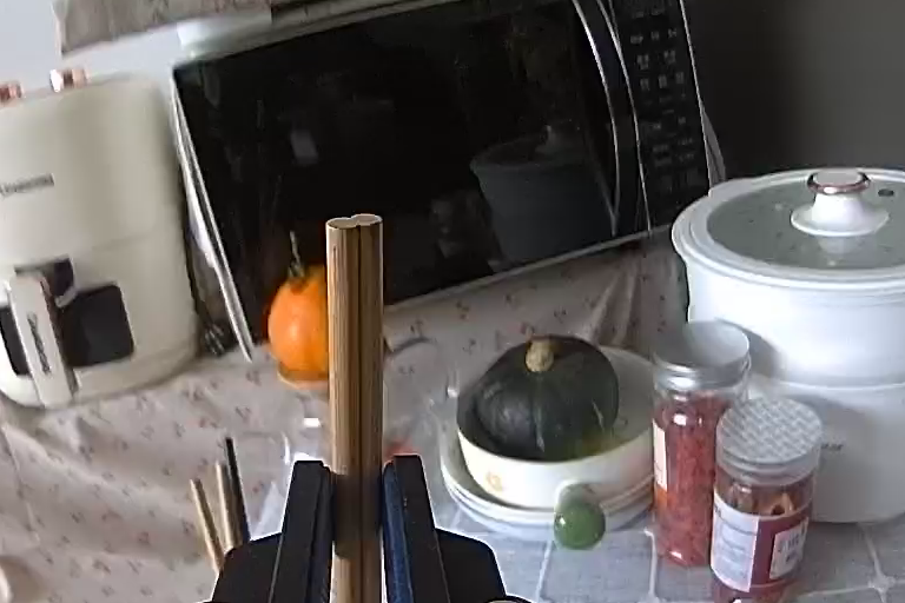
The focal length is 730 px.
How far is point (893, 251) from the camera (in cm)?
33.4
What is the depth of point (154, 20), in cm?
46.5
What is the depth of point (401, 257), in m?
0.601
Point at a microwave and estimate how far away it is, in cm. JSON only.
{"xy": [516, 117], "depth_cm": 58.0}
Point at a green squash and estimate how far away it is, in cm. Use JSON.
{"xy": [542, 399], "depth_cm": 45.5}
